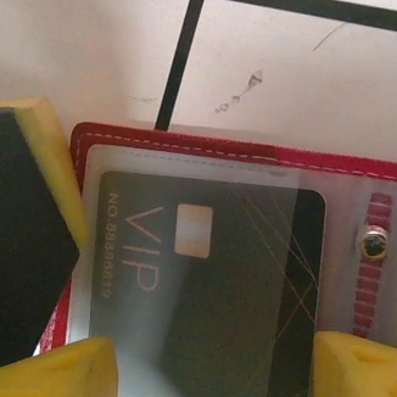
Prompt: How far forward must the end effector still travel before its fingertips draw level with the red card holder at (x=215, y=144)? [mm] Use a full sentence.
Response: The remaining forward travel before the fingers are even with the red card holder at (x=215, y=144) is 32 millimeters.

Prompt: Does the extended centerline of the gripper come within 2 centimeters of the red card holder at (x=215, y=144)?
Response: Nope

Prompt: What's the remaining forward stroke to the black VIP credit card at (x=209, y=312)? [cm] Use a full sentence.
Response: Looking down the gripper's axis, the fingertips are behind the black VIP credit card at (x=209, y=312) by 1.4 centimeters.

